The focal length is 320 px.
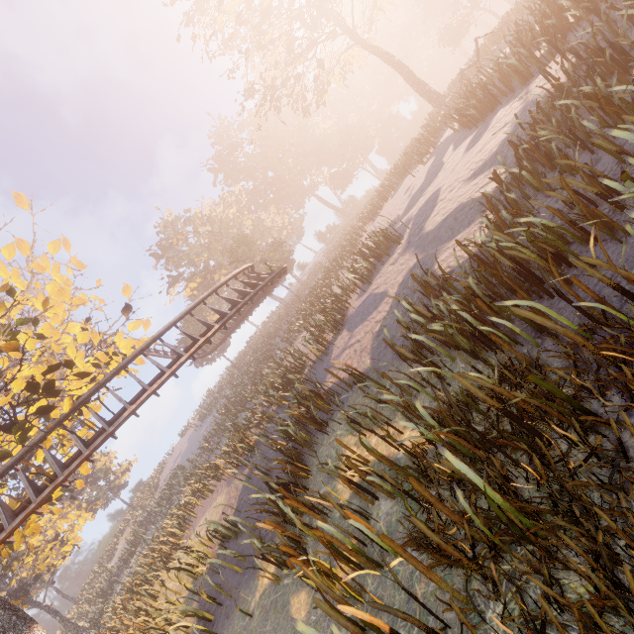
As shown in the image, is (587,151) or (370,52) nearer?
(587,151)

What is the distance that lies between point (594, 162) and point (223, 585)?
13.7 meters

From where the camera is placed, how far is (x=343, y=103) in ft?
230

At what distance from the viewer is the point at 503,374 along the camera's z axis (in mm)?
4359

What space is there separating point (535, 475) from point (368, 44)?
31.4 m

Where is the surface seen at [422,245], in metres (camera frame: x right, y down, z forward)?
(3.75, -2.55, 11.27)

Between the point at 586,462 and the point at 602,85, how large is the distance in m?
7.65

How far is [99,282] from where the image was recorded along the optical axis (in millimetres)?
14445

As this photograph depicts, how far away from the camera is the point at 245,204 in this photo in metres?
57.8

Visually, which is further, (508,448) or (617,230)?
(617,230)

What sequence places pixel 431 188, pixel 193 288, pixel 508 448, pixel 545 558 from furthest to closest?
pixel 193 288 → pixel 431 188 → pixel 508 448 → pixel 545 558

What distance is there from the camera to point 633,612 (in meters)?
1.87

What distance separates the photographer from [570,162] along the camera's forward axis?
197 inches

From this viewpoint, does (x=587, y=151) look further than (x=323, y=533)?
Yes

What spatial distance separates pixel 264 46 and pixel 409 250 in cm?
2092

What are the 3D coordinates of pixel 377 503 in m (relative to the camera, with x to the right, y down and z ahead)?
(1.06, 3.24, 5.50)

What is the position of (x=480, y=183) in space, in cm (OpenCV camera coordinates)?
(533, -433, 1030)

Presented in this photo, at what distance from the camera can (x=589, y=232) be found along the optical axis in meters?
4.70

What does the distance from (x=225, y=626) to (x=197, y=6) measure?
36.7 meters

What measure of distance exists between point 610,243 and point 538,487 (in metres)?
3.70

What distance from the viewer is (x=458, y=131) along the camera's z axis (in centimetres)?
1638

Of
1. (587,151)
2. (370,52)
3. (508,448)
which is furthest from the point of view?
(370,52)

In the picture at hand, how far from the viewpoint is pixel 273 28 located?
66.2ft
